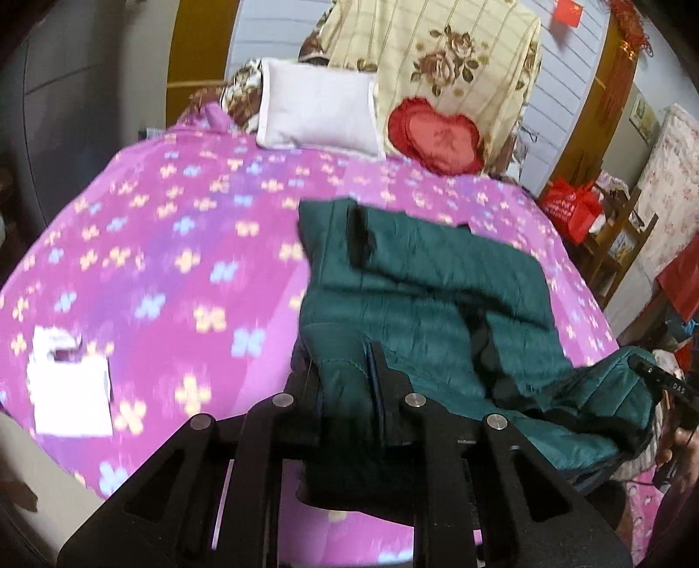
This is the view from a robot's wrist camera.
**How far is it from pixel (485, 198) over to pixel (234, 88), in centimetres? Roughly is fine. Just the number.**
101

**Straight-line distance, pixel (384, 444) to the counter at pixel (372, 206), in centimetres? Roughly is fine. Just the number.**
Not in frame

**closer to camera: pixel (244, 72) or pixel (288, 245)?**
pixel (288, 245)

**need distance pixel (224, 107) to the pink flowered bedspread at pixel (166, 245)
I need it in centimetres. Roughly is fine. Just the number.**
72

